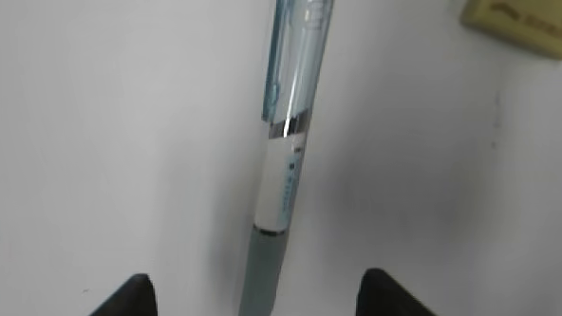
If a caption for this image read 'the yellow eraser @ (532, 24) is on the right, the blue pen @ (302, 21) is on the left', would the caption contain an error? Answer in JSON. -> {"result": "no"}
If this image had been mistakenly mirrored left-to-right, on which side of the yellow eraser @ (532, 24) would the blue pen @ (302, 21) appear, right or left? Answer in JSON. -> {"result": "right"}
